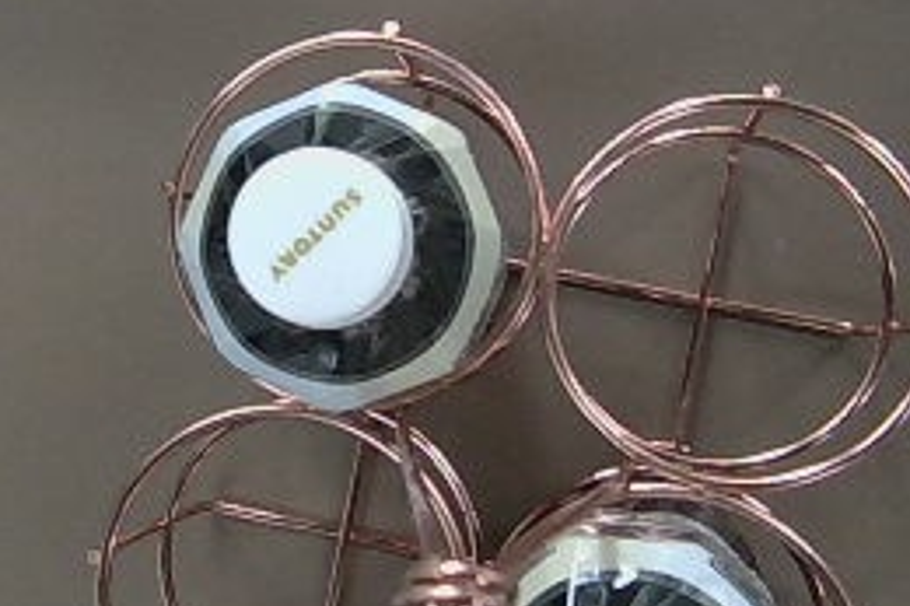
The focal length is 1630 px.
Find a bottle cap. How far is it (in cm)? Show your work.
Pixel: (316, 222)
Opposite edges: (229, 238), (411, 238)
Span in the image = 411 − 229 = 182 px
Real span ≈ 3.0 cm
Distance from the camera = focal length × real span ÷ span in the image = 1630 × 3.0 ÷ 182 = 26.9 cm
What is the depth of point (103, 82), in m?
0.499
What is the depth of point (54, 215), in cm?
50.0
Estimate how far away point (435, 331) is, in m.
0.293
